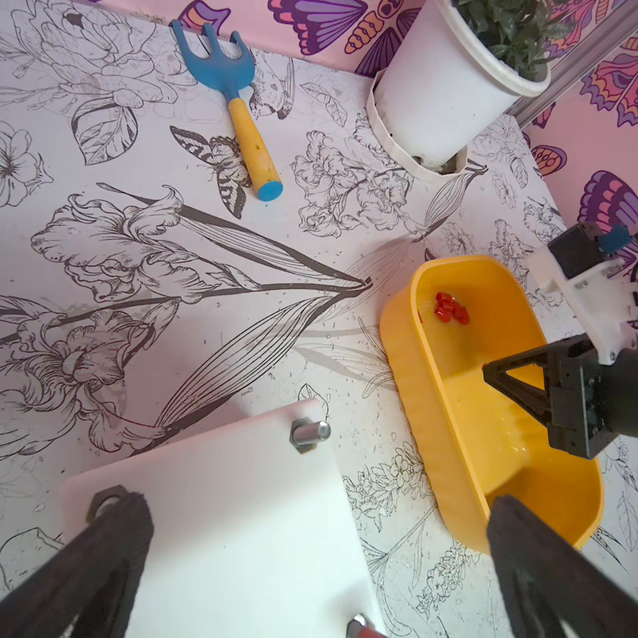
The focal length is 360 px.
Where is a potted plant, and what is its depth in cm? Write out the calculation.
Position in the image: (468, 63)
Endpoints: (408, 31), (519, 98)
Size in pixels = √((519 − 408)² + (98 − 31)²) = 130 px
Physical size ≈ 13.7 cm
Distance from the camera = focal length × physical size / size in pixels = 360 × 13.7 / 130 = 37.9 cm
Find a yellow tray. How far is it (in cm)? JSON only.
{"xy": [483, 444], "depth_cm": 36.6}
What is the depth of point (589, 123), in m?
0.626
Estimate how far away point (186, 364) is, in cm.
26.0
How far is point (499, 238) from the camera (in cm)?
51.2
